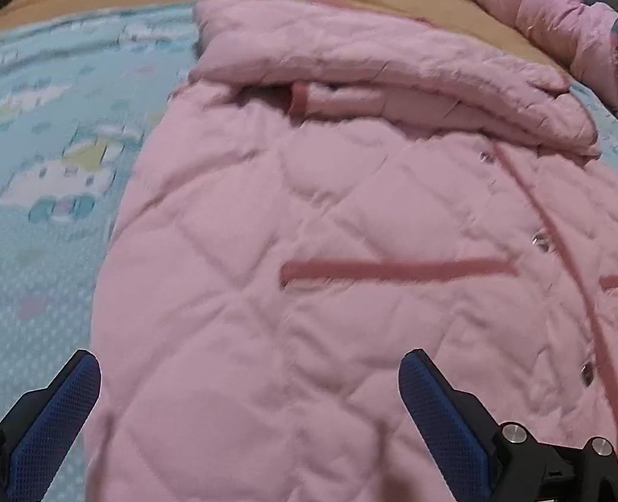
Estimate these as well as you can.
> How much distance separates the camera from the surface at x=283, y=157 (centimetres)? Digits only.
22.5
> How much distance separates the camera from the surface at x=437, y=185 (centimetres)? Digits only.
23.4
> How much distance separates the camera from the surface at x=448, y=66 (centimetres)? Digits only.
27.3
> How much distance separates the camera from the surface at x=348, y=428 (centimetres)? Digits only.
13.0
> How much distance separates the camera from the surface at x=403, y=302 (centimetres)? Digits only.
16.2
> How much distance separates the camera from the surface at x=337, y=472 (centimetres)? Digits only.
12.0
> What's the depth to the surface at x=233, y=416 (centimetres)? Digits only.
12.0
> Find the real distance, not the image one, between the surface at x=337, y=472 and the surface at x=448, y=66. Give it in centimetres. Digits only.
30.4
